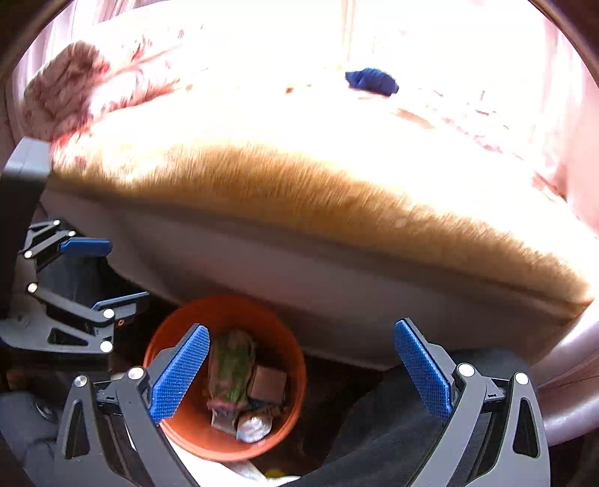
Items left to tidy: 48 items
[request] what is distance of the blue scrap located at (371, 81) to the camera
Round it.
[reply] 34 cm
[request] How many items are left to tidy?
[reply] There are 48 items left to tidy.
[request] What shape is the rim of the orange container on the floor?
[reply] Its rim is round.
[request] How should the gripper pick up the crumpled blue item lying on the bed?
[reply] Pinch it gently from above.
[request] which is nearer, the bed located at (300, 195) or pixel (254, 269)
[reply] The bed located at (300, 195)
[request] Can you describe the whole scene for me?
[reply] A bed with a fluffy tan cover stands in bright light, with a rolled-up patterned bedding item at the left and a small dark blue item on top. Below it, in the shade, a container holds a few assorted items. Gripper jaws with blue textured pads reach in from the lower part of the view.
